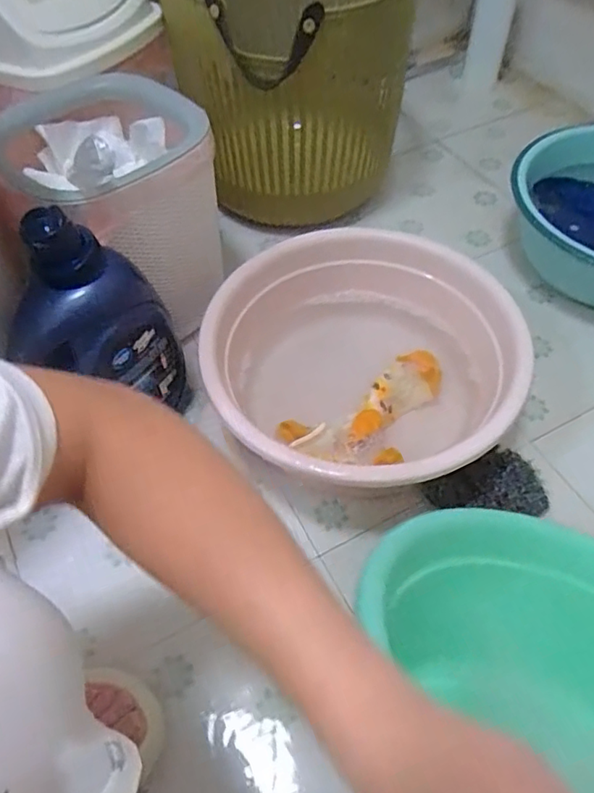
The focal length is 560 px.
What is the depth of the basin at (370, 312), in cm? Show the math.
Opposite edges: (198, 358), (534, 358)
Real size ≈ 40.2 cm
Size in pixels = 534 - 198 = 336 px
Distance = focal length · real size / size in pixels = 560 · 40.2 / 336 = 67.0 cm
